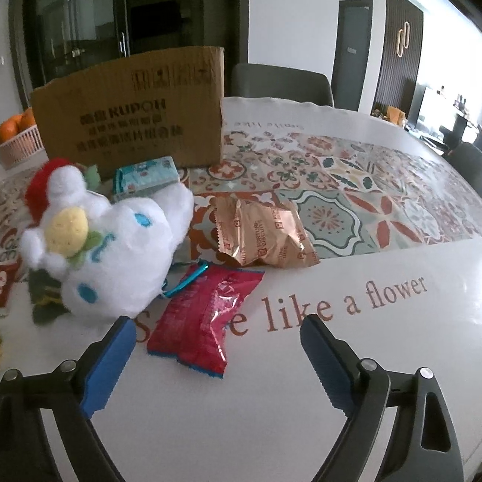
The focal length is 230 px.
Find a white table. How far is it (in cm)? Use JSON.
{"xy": [289, 407], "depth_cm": 11.5}
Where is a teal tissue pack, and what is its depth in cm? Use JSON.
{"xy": [146, 175], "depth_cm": 22.1}
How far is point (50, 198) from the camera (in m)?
0.106
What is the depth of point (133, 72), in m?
0.167
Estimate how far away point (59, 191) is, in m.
0.105
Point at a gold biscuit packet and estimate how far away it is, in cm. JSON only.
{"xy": [262, 236], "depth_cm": 16.5}
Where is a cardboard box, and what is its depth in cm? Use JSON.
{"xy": [136, 113], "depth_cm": 20.6}
